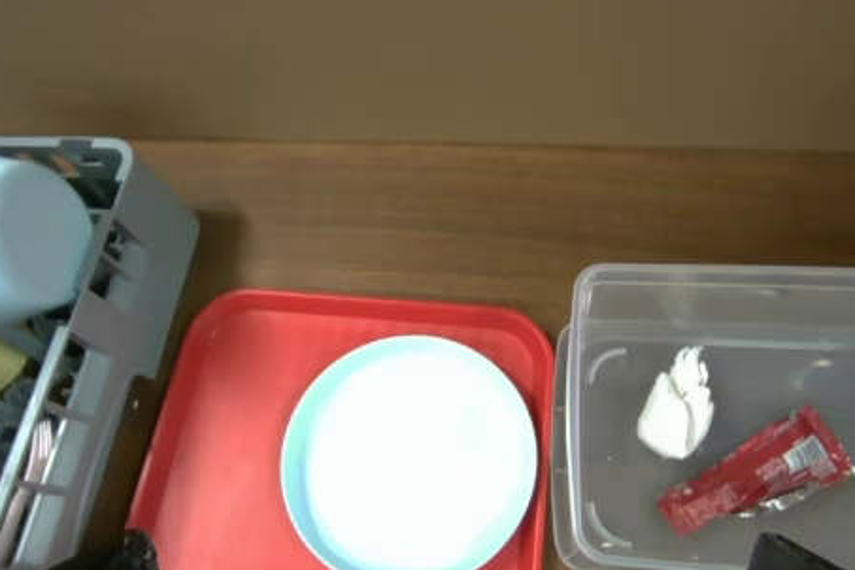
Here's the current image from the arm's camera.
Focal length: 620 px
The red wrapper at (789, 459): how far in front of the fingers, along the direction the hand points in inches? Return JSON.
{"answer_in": 10.7}
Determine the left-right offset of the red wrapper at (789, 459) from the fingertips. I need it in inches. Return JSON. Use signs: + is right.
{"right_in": 9.0}
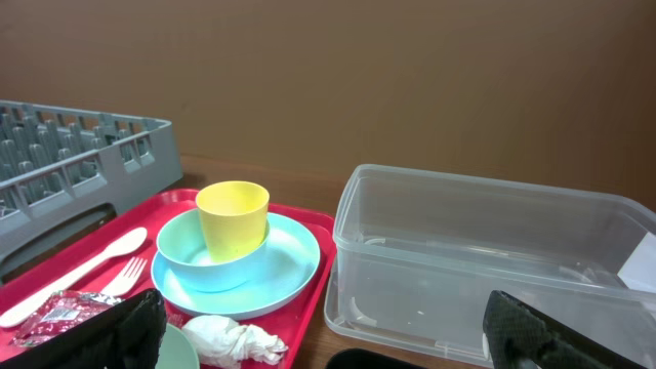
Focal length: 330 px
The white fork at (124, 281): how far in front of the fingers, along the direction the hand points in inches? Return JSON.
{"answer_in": 7.9}
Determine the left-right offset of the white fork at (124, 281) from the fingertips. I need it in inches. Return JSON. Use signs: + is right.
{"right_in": -8.4}
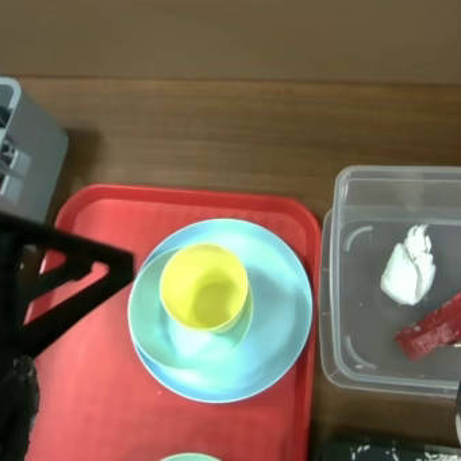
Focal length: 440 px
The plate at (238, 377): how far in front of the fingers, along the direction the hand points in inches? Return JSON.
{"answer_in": 9.8}
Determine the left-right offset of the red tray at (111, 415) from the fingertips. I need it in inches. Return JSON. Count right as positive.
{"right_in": -5.3}
